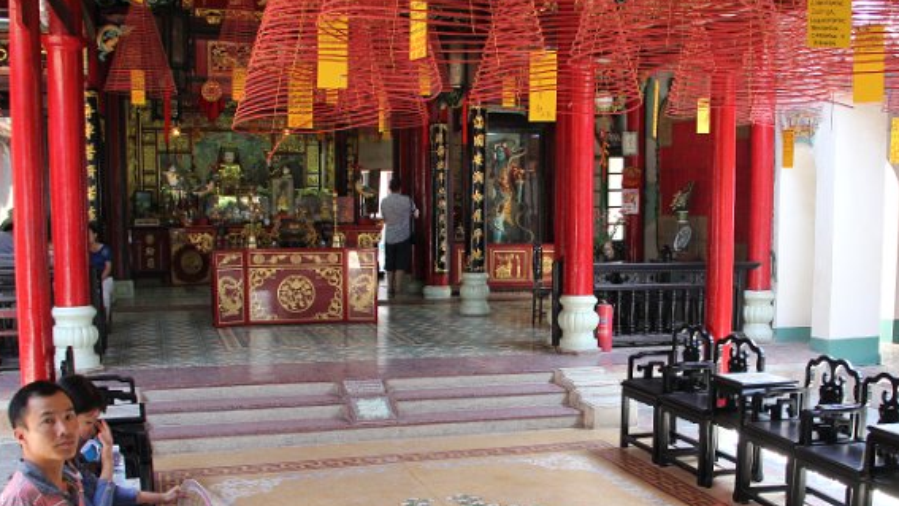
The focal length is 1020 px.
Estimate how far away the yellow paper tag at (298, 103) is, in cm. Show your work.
Edge pixels: (301, 69), (299, 130)
Physical size ≈ 30.8 cm
Size in the image = sqrt((301 - 299)^2 + (130 - 69)^2) = 61 px
Depth = focal length * physical size / size in the image = 1020 * 30.8 / 61 = 515.0 cm
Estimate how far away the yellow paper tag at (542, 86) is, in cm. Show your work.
Edge pixels: (543, 49), (542, 122)
Physical size ≈ 35.5 cm
Size in the image = sqrt((543 - 542)^2 + (122 - 49)^2) = 73 px
Depth = focal length * physical size / size in the image = 1020 * 35.5 / 73 = 496.0 cm
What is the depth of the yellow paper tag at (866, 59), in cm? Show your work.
Edge pixels: (868, 26), (868, 104)
Physical size ≈ 32.9 cm
Size in the image = 104 - 26 = 78 px
Depth = focal length * physical size / size in the image = 1020 * 32.9 / 78 = 430.2 cm
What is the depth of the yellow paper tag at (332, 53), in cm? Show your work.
Edge pixels: (332, 16), (332, 91)
Physical size ≈ 31.8 cm
Size in the image = 91 - 16 = 75 px
Depth = focal length * physical size / size in the image = 1020 * 31.8 / 75 = 432.5 cm
